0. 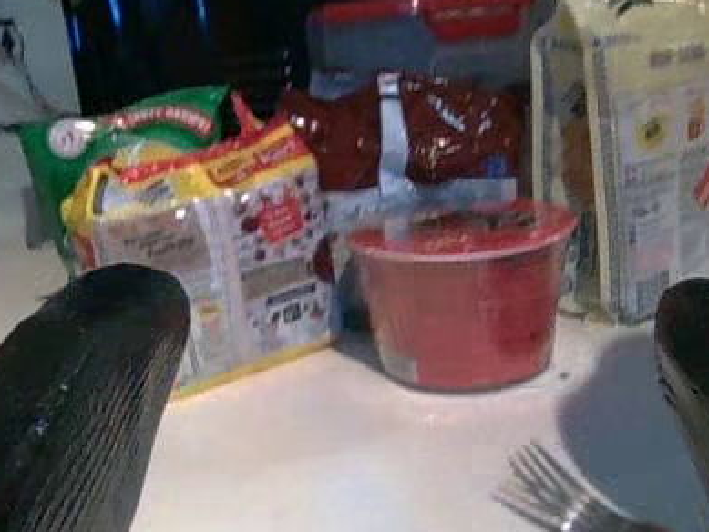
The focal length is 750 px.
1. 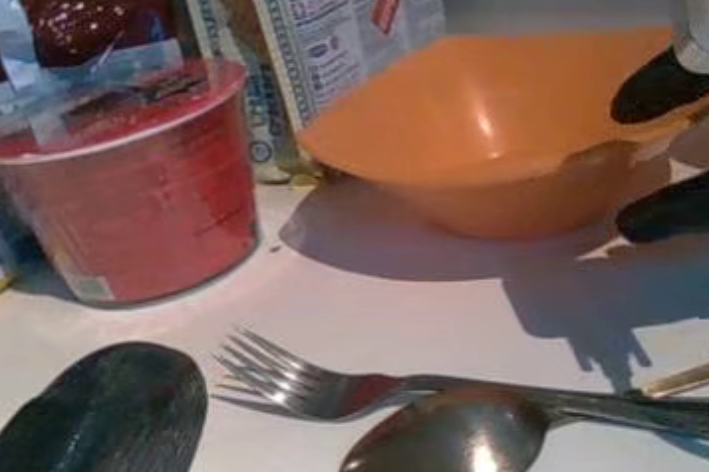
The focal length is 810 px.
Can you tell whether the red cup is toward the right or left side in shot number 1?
left
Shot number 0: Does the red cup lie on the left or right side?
right
